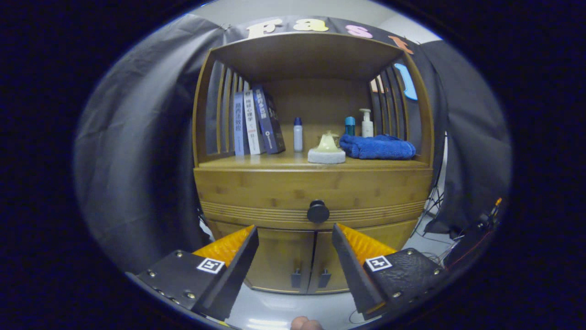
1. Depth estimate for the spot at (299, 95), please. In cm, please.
56.1 centimeters
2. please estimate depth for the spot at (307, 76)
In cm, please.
51.0 centimeters
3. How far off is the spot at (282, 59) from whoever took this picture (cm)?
36.0 centimeters
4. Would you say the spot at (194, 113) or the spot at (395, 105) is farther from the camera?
The spot at (395, 105)
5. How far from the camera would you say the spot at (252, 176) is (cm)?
26.4 centimeters
